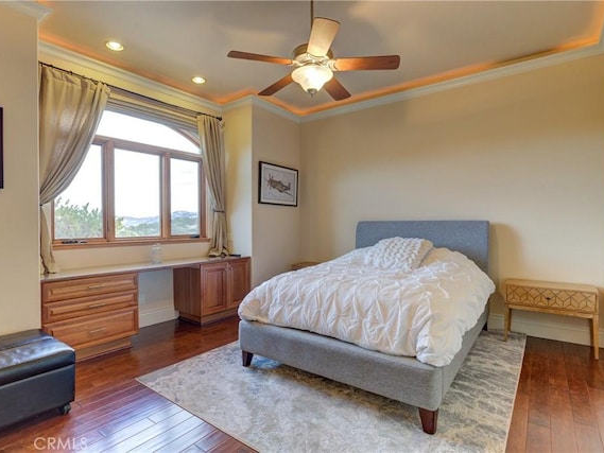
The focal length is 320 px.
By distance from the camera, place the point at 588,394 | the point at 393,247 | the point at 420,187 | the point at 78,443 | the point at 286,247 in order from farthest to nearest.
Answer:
1. the point at 286,247
2. the point at 420,187
3. the point at 393,247
4. the point at 588,394
5. the point at 78,443

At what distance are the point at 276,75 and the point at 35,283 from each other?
10.6ft

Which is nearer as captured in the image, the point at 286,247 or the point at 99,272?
the point at 99,272

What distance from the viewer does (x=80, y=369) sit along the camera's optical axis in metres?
2.72

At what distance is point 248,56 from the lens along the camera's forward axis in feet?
8.07

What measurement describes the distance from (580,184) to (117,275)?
15.7 ft

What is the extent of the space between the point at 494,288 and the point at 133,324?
3.83 meters

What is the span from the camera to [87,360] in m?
2.91

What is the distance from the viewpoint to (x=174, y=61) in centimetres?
348

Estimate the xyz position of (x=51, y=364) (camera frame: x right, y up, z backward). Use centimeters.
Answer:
(-160, -88, -201)

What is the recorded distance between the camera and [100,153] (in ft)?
11.6

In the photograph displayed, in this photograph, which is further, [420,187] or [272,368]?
[420,187]

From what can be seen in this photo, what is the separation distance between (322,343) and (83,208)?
2910 mm

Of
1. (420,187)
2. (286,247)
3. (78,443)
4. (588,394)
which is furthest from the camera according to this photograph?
(286,247)

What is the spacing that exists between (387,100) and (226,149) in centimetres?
242

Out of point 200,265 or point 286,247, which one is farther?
point 286,247

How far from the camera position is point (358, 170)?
16.0ft

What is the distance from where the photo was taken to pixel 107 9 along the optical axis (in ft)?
8.55

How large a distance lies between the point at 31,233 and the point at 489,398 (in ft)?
12.1

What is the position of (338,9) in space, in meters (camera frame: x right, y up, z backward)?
(0.30, 1.80, -2.67)

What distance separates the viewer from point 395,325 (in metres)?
2.11

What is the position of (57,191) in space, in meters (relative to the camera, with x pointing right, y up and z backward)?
(-2.35, 0.34, -3.03)

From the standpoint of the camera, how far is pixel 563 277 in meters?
3.47
